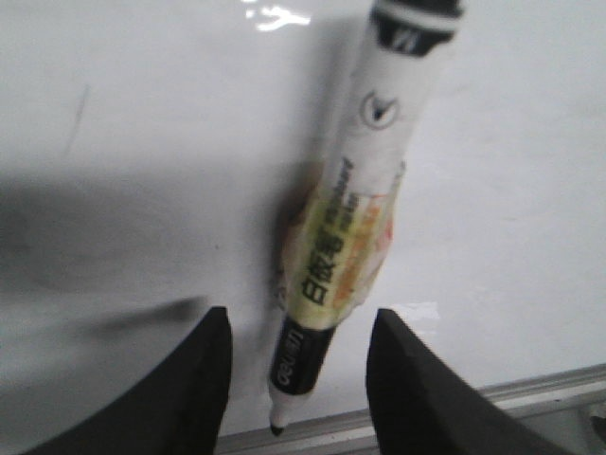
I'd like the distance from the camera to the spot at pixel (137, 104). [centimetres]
10.4

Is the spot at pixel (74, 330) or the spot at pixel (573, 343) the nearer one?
spot at pixel (74, 330)

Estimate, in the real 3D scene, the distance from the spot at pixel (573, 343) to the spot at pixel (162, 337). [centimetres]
15.5

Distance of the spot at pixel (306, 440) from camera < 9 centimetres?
no

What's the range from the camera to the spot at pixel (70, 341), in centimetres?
13.7

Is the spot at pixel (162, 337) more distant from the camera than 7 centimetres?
yes

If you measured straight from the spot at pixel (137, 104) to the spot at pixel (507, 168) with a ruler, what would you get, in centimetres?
9.9

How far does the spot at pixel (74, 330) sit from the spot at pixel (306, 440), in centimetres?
9.8

